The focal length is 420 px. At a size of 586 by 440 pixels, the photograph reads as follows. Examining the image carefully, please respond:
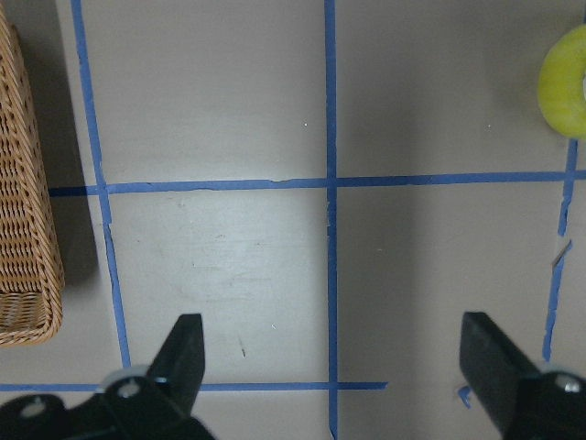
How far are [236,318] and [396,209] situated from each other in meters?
0.208

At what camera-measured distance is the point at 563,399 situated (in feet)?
0.311

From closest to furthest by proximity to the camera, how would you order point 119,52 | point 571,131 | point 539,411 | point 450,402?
point 539,411 → point 571,131 → point 119,52 → point 450,402

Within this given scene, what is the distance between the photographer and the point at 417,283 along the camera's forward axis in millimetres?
450

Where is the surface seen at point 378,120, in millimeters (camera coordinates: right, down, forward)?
(83, -101, 423)

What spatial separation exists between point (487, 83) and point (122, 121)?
14.38 inches

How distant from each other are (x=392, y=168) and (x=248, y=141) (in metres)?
0.148

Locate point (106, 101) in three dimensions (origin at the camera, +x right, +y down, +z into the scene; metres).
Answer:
(-0.190, -0.121, 0.427)

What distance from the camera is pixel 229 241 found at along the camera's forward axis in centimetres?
45.0

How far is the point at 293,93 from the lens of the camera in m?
0.420

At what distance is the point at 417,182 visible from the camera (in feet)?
1.419

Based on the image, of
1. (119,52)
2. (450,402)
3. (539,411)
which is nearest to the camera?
(539,411)

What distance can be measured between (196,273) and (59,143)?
19.3 centimetres

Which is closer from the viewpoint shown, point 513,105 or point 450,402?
point 513,105

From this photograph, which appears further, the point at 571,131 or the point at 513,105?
the point at 513,105

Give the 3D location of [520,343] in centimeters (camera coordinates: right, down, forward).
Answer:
(24.2, 13.1, 45.7)

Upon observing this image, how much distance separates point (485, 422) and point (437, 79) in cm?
37.7

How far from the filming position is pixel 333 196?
1.436 ft

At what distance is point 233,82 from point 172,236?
0.171 meters

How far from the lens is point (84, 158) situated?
17.23 inches

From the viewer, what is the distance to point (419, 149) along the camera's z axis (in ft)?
1.400

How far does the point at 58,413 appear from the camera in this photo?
91mm

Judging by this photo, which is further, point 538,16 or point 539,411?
point 538,16
